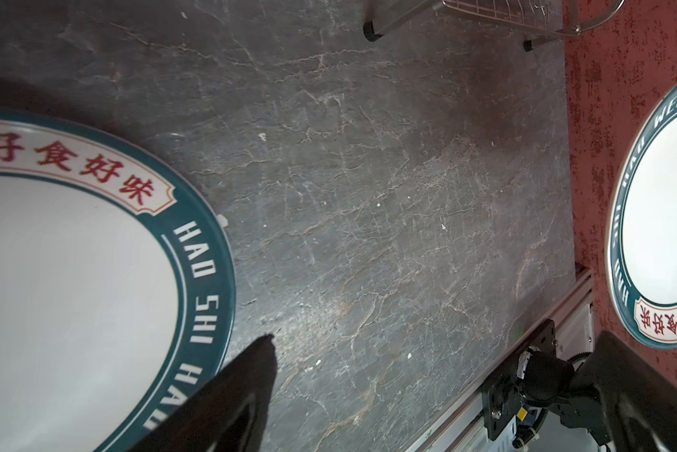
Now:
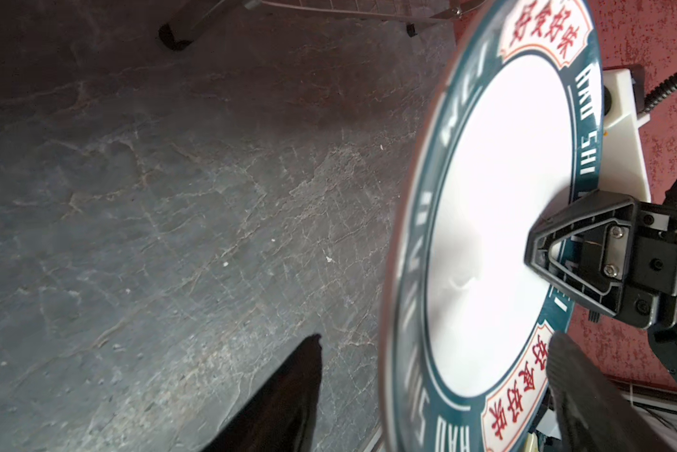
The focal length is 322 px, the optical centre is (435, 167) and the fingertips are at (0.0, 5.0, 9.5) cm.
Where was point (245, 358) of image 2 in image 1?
[380, 283]
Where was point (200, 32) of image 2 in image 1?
[391, 28]
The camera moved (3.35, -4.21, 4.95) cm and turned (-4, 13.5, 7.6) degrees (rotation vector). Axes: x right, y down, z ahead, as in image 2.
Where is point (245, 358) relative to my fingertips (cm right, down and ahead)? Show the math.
Same point in image 1: (380, 283)
Lens distortion: small
Without the rotation = (380, 283) rotated by (4, -13.5, -7.6) degrees = (315, 276)
Shift in y = 276 - 358 = -82 px
Pixels from centre = 276 - 167 = 109 px
Depth = (focal length · move down - pixels from centre · move ahead) / shift = (322 · (-4.21) - 109 · 4.95) / (-82) = (-1355.62 - 539.55) / (-82) = -1895.17 / (-82) = 23.1 cm
Right of the camera ≈ -13.6 cm
Down from the camera ≈ 12.8 cm
From the fingertips = (right, down, depth) - fingertips = (-13.6, 12.8, 23.1) - (0.0, 5.0, 9.5) = (-13.6, 7.8, 13.6) cm
Would closing now pinch that exact spot? no
